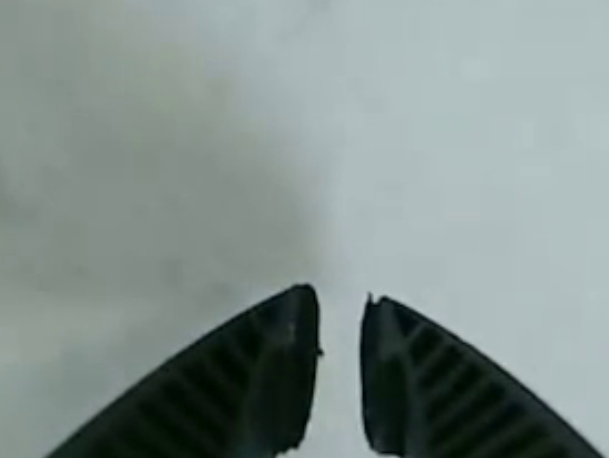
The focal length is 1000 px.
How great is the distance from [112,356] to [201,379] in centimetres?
3.6

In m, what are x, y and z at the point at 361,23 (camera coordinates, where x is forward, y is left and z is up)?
(0.142, -0.008, 0.029)

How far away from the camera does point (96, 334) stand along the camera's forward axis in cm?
14.8

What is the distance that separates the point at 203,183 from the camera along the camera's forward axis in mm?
145

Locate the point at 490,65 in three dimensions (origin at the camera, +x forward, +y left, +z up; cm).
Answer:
(14.8, -2.8, 2.4)

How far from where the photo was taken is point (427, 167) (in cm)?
15.1

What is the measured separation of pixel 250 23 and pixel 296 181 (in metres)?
0.024

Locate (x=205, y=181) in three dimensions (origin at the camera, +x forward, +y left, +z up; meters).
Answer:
(0.145, 0.014, 0.007)

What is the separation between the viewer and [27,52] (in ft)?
0.441

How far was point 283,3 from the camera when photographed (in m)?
0.139

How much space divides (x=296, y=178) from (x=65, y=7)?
0.129ft

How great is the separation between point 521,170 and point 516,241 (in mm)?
12

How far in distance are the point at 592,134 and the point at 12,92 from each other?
0.085 m

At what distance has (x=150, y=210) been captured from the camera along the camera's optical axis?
0.473 ft

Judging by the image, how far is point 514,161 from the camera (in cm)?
15.3

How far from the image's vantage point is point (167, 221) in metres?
0.145

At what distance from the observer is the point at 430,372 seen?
0.117m
